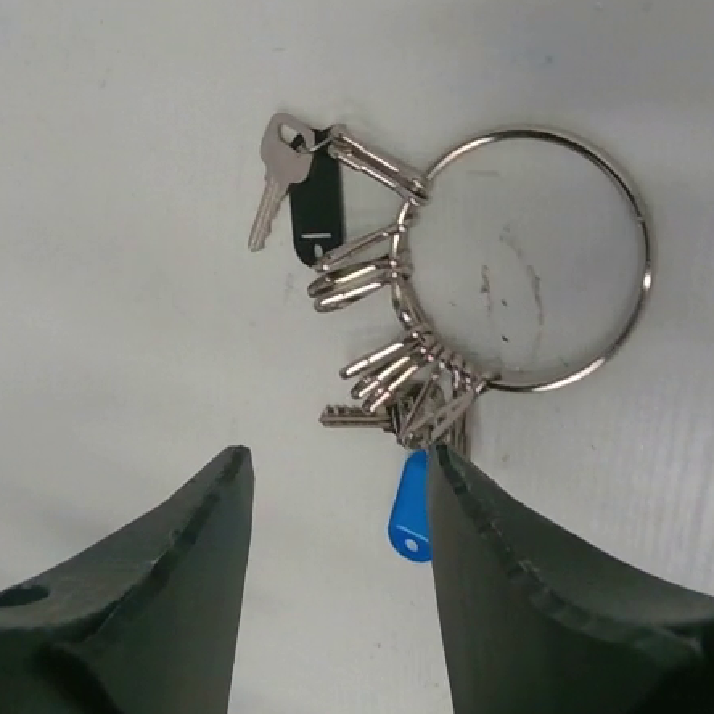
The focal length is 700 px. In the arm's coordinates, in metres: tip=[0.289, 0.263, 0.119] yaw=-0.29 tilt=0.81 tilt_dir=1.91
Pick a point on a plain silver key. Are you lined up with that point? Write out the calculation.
Plain silver key: pixel (288, 155)
Where the gripper would land if lowered vertically: (499, 362)
Gap right in the image ≈ -0.080 m
Gap up in the image ≈ 0.069 m
Image right, in the arm's axes = (cos(yaw), sin(yaw)) = (cos(-0.29), sin(-0.29)) = (0.958, -0.286)
Image up, in the arm's axes = (-sin(yaw), cos(yaw)) = (0.286, 0.958)
Move = gap right · image right + gap up · image up = -0.080 · (0.958, -0.286) + 0.069 · (0.286, 0.958) = (-0.057, 0.089) m
New position = tip + move = (0.289, 0.263) + (-0.057, 0.089) = (0.232, 0.352) m
Distance to move = √((-0.057)² + 0.089²) = 0.106 m
Lined up (within 0.02 m)? 0.106 ≥ 0.02, so no
